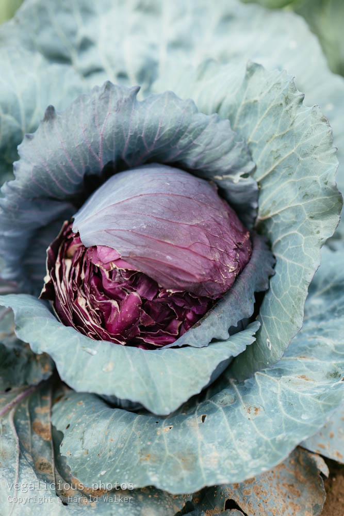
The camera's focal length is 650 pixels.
<question>What's the depth of the purple inner leaf layer @ column 168, row 228 in this frame?</question>
<answer>Around 487mm.</answer>
<question>Between the exposed cabbage core @ column 130, row 290 and the spot at column 100, row 29, which is nearer the lens?</question>
<answer>The exposed cabbage core @ column 130, row 290.</answer>
<question>From the camera's point of view, how much farther is the spot at column 52, row 46 than the spot at column 234, row 307?</question>
<answer>Around 153mm.</answer>
<question>Depth reading at the spot at column 139, row 49?</question>
<answer>Around 652mm.</answer>
<question>If I drew a straight line from the spot at column 52, row 46 to the exposed cabbage core @ column 130, row 290, how long would it be?</question>
<answer>Around 295mm.</answer>
<question>Quick check: how far is the purple inner leaf layer @ column 168, row 228 from the spot at column 100, row 29?</question>
<answer>Around 272mm.</answer>
